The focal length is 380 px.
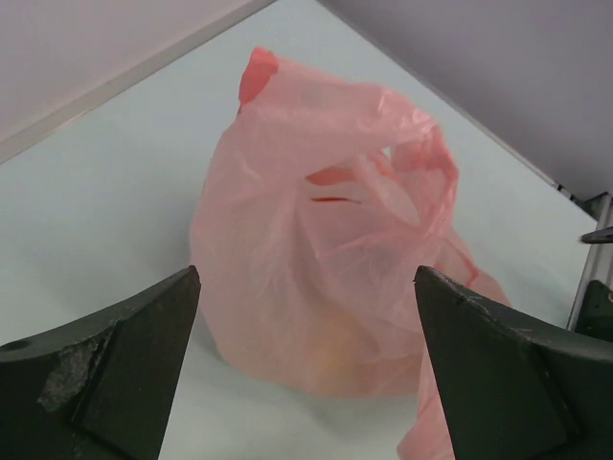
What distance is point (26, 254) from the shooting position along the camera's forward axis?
15.24 inches

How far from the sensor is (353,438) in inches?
15.89

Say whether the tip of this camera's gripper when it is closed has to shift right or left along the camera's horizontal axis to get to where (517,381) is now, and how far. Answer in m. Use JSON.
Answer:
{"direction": "right", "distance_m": 0.045}

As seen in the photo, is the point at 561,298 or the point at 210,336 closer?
the point at 210,336

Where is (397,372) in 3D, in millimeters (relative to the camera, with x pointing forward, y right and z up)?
(395, 94, -153)

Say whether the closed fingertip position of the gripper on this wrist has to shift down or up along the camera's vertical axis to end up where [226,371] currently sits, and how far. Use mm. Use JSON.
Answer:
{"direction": "down", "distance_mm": 134}

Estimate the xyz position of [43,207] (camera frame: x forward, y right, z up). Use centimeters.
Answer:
(41.1, -29.5, 2.3)

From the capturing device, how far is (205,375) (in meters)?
0.388

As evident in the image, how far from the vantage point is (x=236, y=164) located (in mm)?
221

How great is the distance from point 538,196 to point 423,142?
0.560 meters

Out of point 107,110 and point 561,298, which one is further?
point 561,298

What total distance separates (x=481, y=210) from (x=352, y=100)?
48.0 centimetres

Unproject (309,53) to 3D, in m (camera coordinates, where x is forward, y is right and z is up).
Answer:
(0.636, 0.000, 0.297)

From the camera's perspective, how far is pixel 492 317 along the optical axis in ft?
0.303

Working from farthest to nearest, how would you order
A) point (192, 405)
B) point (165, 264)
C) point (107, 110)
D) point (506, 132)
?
point (506, 132)
point (107, 110)
point (165, 264)
point (192, 405)

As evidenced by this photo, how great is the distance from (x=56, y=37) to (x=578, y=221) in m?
0.820

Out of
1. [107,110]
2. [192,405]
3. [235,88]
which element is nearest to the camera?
[192,405]

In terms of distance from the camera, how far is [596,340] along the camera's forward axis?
0.252ft

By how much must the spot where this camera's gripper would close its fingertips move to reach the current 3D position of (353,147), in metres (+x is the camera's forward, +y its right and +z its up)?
(0.051, 0.025, 0.061)

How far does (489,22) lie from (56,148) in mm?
683

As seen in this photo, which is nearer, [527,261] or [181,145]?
[181,145]

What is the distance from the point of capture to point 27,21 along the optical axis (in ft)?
1.238

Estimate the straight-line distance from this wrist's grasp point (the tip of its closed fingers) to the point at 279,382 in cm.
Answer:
28.6

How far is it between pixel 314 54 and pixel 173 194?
14.04 inches

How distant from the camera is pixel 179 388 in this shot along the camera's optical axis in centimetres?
37.7

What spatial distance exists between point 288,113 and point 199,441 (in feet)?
1.082

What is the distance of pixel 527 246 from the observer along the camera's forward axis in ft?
1.963
